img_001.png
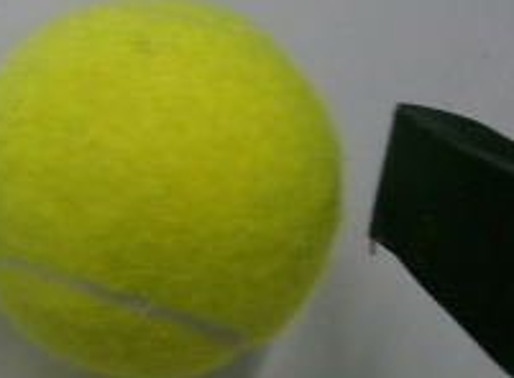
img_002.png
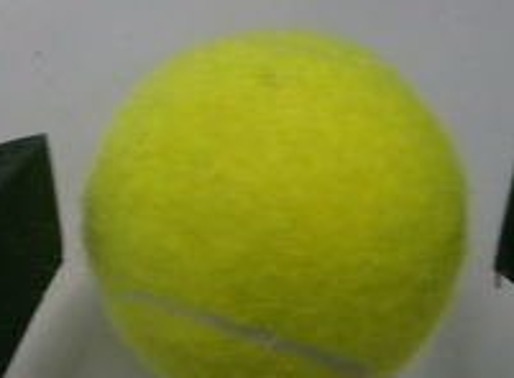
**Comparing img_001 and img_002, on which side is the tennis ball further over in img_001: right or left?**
left

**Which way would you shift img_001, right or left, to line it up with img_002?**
right

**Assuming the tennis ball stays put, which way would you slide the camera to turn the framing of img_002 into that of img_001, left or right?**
right

